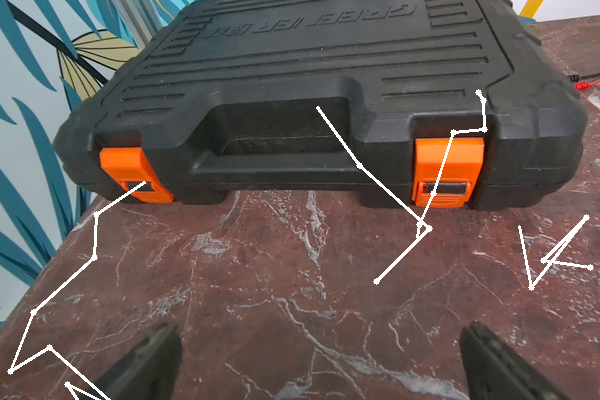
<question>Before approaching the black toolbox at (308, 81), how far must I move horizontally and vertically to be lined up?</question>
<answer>0.3 in left, then 1.8 in up</answer>
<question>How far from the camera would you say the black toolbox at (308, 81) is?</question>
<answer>8.2 in</answer>
